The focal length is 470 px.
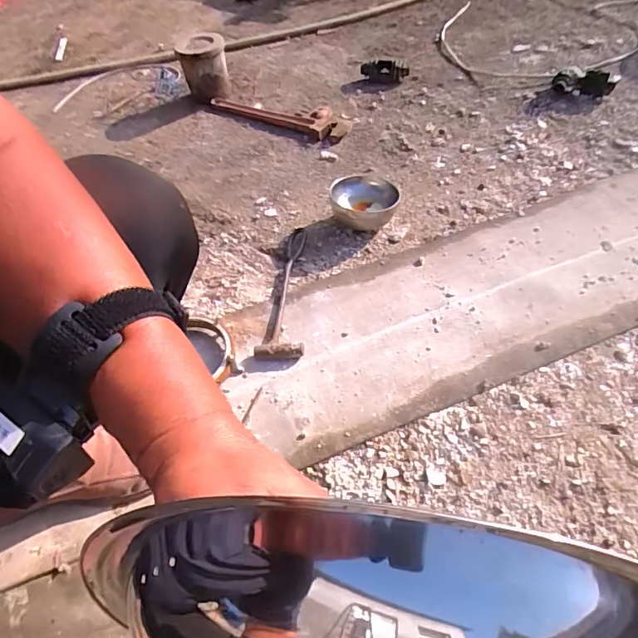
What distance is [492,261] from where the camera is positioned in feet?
2.58

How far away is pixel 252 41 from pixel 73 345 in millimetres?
1634

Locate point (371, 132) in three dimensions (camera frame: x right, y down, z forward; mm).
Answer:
(124, -439, 1100)

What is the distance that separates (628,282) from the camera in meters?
0.72

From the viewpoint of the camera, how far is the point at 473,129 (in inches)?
40.80

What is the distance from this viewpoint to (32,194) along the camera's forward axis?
251 millimetres

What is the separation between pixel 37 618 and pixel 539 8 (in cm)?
163.2

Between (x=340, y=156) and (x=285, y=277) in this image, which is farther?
(x=340, y=156)

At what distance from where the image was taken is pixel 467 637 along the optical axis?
0.525 ft

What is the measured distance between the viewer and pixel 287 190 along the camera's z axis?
102.7cm

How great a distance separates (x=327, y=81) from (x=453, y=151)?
497 mm

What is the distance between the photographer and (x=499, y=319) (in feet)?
2.31

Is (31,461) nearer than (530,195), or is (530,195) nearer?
(31,461)

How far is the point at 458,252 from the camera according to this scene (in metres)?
0.81

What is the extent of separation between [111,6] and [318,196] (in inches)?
72.17

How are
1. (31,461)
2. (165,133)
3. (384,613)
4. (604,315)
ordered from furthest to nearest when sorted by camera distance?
(165,133) > (604,315) > (31,461) > (384,613)

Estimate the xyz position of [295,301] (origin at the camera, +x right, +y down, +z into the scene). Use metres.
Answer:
(-0.040, -0.029, 0.798)

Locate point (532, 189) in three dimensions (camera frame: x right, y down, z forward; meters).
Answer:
(0.403, -0.243, 0.879)

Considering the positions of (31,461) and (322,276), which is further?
(322,276)

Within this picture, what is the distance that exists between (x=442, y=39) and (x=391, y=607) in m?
1.41

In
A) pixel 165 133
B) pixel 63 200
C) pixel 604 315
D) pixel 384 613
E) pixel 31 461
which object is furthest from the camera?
pixel 165 133

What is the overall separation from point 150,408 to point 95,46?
6.674 ft

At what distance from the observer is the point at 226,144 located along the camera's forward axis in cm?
118.2
